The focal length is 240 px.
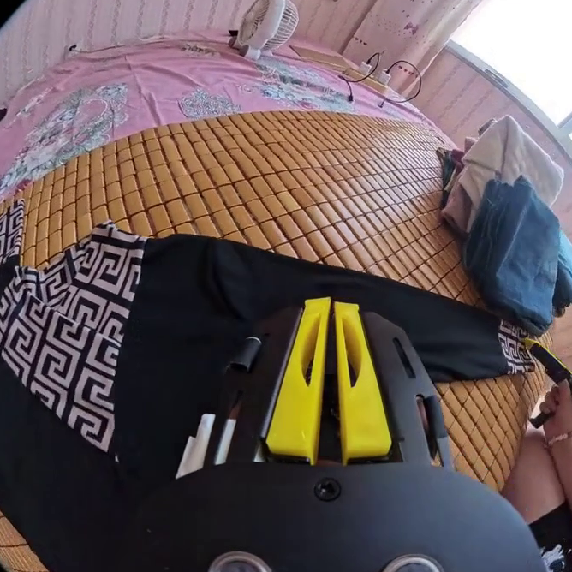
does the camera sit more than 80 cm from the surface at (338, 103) No
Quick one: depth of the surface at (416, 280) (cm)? 32.6 cm
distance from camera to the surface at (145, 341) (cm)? 20.8 cm
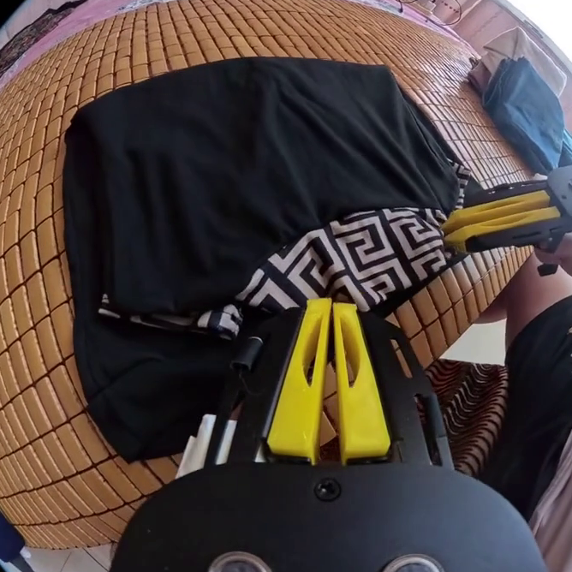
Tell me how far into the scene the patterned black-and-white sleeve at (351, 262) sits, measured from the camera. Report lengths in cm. 18.6 cm
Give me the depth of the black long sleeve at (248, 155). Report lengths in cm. 19.9 cm
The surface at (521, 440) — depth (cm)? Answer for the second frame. 16.6 cm
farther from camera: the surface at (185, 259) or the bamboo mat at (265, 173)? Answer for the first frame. The bamboo mat at (265, 173)
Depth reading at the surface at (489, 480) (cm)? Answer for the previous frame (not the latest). 19.0 cm
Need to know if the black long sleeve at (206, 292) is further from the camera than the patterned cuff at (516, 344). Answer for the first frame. No
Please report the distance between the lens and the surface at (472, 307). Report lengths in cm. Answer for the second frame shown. 22.7 cm
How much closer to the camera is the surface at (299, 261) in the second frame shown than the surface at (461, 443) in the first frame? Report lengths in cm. 3.3 cm
